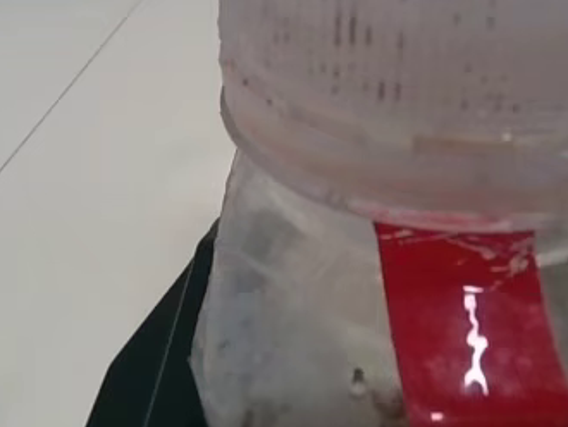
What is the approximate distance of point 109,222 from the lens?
1.028 feet

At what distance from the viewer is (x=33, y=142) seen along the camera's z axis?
14.73 inches

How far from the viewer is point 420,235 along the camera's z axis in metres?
0.061

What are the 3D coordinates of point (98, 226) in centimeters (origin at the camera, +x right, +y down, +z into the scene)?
(-8.1, 0.5, 31.2)

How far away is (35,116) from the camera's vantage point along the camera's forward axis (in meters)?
0.397

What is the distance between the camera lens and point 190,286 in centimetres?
7.3

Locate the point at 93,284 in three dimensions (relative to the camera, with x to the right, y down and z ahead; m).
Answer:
(-0.075, 0.028, 0.282)

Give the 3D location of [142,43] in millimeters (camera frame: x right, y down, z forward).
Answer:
(-96, -116, 465)

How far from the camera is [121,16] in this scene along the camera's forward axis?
508 millimetres

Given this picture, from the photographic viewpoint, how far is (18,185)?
0.344 m

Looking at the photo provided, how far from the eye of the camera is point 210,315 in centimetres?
6.9

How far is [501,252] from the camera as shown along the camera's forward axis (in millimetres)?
60
